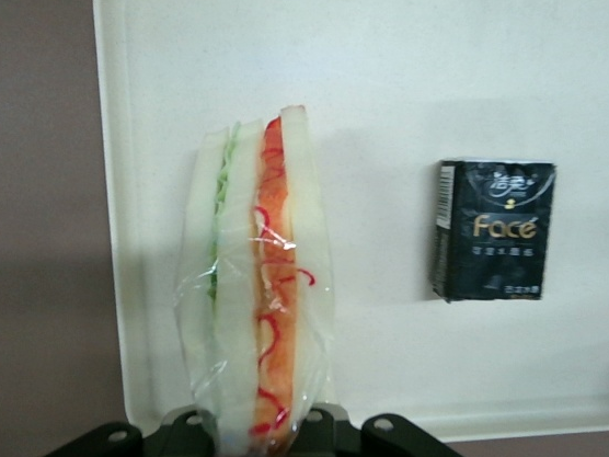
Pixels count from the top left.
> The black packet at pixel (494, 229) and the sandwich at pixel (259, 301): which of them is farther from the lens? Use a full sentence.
Of the black packet at pixel (494, 229) and the sandwich at pixel (259, 301), the one sitting further away is the black packet.
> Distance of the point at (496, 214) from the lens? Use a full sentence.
The camera sees the point at (496, 214) at a depth of 8.1 inches.
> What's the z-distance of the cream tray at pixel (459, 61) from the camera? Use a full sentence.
Measured from the camera, the cream tray at pixel (459, 61) is 8.8 inches away.
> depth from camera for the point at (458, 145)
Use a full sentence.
The point at (458, 145) appears at a camera distance of 9.0 inches.
